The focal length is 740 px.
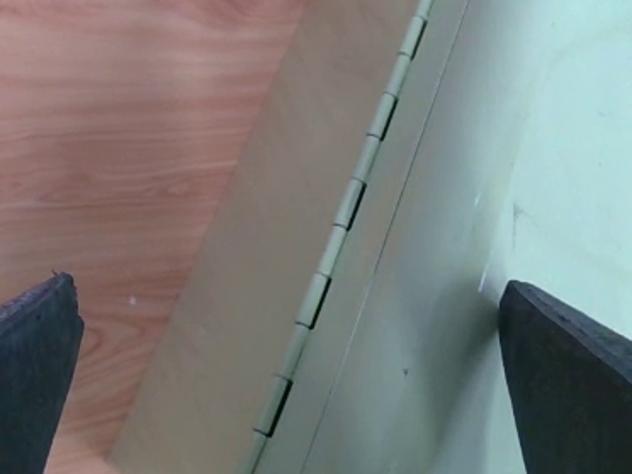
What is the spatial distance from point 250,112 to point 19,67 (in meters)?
0.108

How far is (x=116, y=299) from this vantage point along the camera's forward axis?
318 millimetres

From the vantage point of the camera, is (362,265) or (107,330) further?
(107,330)

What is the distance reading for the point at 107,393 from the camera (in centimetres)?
31.0

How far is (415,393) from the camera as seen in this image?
0.144 metres

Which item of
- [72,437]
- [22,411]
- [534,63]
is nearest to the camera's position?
[22,411]

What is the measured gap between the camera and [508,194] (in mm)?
159

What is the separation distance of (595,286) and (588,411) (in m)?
0.069

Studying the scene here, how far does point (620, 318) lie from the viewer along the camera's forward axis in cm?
17.5

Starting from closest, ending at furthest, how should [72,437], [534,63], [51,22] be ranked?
[534,63], [72,437], [51,22]

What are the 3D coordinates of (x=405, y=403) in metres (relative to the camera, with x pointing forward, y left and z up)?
(0.143, -0.017, -0.032)

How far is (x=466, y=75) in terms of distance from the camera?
166 mm

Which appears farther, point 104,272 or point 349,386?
point 104,272

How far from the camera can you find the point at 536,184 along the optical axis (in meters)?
0.164

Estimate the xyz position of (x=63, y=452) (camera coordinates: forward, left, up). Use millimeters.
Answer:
(300, 103, -88)

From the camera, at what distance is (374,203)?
0.538ft

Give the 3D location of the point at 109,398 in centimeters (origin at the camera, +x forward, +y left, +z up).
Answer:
(31.0, 8.8, -6.8)

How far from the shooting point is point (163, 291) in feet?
1.073

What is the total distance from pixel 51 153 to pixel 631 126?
236 mm

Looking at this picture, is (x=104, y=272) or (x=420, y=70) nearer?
(x=420, y=70)

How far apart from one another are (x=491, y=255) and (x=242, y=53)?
0.239 metres
